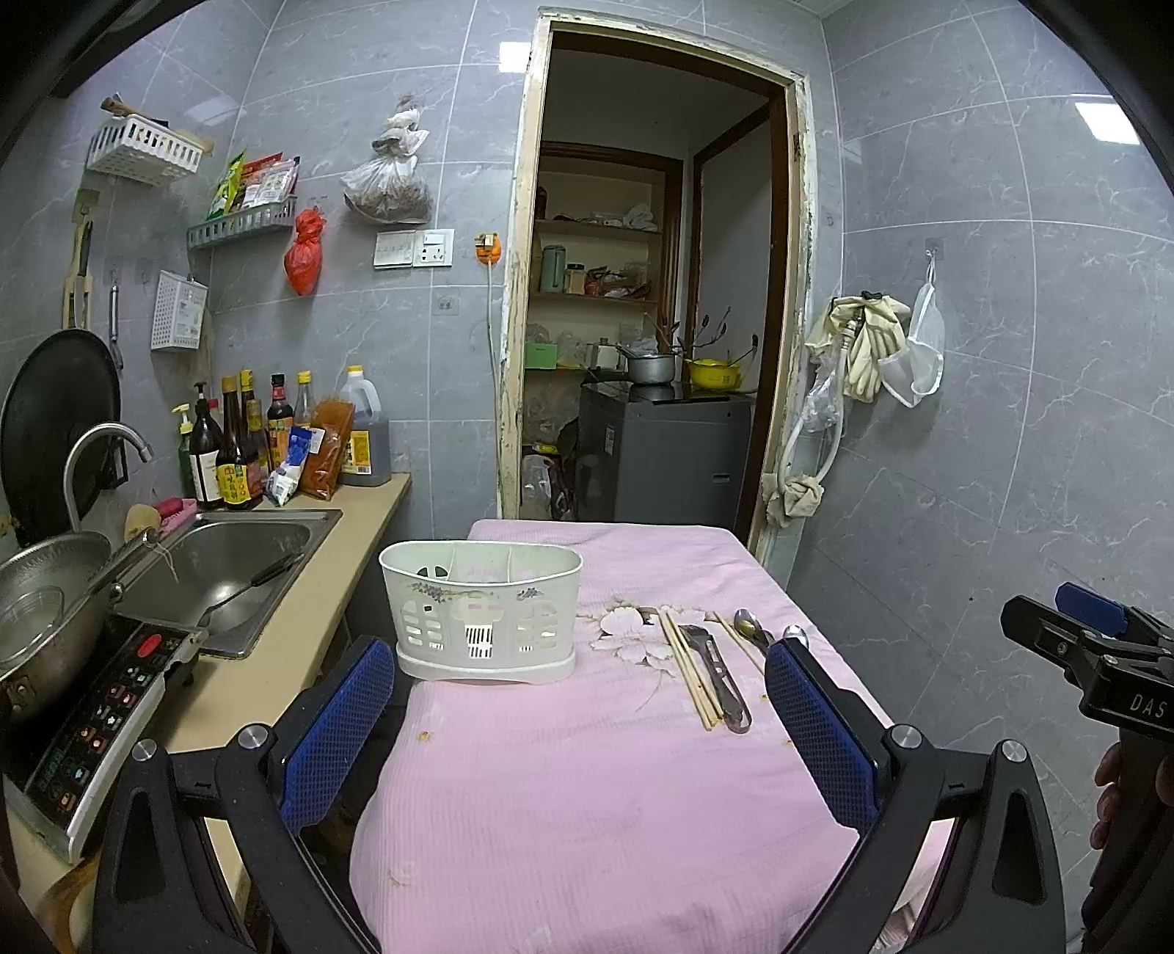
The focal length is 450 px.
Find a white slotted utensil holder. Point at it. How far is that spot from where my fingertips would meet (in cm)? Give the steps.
Where the fingertips would meet: at (578, 630), depth ~ 13.1 cm
White slotted utensil holder: at (481, 610), depth ~ 37.8 cm
Forward = object depth - fingertip depth = 37.8 - 13.1 = 24.7 cm
Right of the fingertips ~ -8.4 cm
Down from the fingertips ~ 5.0 cm
Total distance = sqrt(forward**2 + right**2 + down**2) = sqrt(24.7**2 + (-8.4)**2 + 5.0**2) = 26.6 cm
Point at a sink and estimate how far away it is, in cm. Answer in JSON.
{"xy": [213, 551], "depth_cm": 65.2}
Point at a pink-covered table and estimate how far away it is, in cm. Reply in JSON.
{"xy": [588, 771], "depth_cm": 32.4}
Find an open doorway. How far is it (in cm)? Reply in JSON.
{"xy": [646, 331], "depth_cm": 220.4}
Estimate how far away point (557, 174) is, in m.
1.838
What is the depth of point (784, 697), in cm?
9.5
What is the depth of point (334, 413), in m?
0.797
